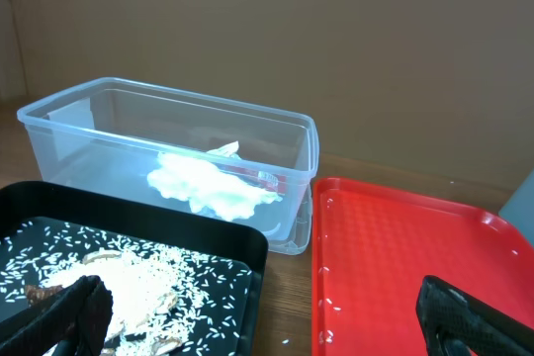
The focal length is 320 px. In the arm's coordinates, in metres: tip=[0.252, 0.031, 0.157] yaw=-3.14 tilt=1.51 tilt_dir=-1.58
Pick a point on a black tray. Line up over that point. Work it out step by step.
Black tray: pixel (30, 202)
Where the gripper would land: below the image
Offset right in the image ≈ -0.224 m
Offset up in the image ≈ 0.210 m
Image right, in the arm's axes = (cos(yaw), sin(yaw)) = (cos(-3.14), sin(-3.14)) = (-1.000, -0.002)
Image up, in the arm's axes = (-sin(yaw), cos(yaw)) = (0.002, -1.000)
Move = offset right × image right + offset up × image up = -0.224 × (-1.000, -0.002) + 0.210 × (0.002, -1.000) = (0.224, -0.210) m
Target = tip + move = (0.252, 0.031) + (0.224, -0.210) = (0.476, -0.179) m
Length of the move = √(0.224² + (-0.210)²) = 0.307 m
Lined up already (within 0.02 m)? 0.307 ≥ 0.02, so no
